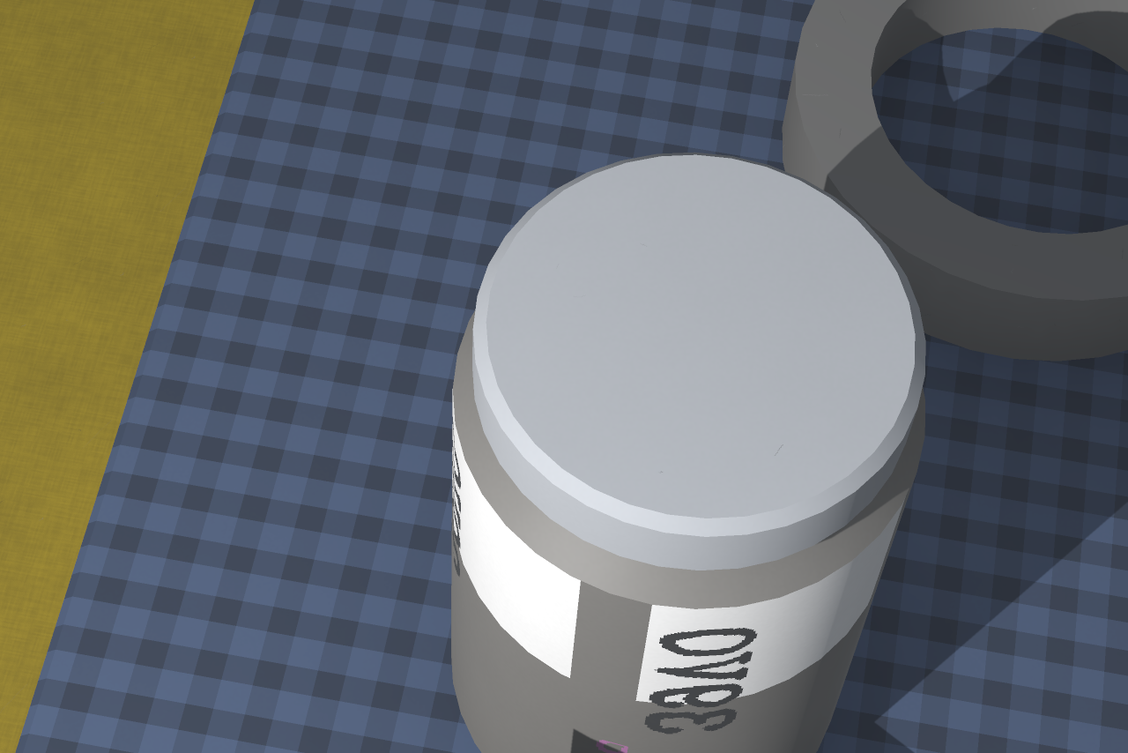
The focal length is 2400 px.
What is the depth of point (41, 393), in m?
1.567
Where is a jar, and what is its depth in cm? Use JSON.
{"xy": [677, 461], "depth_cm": 35.8}
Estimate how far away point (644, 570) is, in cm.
36.7
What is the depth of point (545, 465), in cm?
35.8
